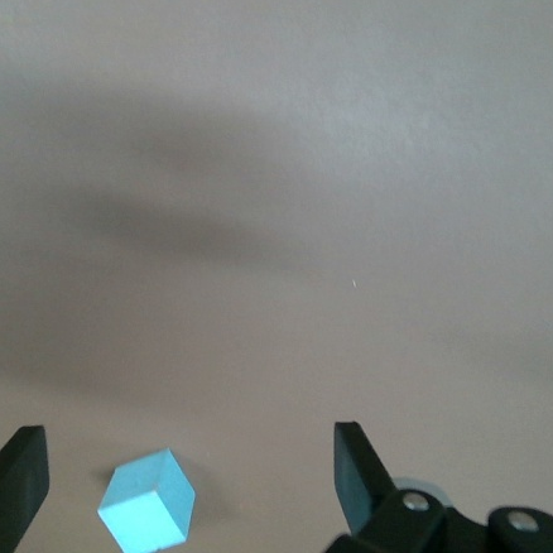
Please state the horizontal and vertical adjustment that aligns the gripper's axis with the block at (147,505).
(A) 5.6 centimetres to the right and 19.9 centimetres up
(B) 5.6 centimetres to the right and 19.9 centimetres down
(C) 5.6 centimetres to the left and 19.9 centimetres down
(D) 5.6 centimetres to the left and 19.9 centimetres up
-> C
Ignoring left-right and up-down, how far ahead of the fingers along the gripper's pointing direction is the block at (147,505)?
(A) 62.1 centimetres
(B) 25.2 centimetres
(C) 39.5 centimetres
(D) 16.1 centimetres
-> B
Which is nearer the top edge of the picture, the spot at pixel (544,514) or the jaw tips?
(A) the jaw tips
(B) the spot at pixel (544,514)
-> A
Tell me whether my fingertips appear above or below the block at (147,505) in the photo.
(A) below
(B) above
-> B
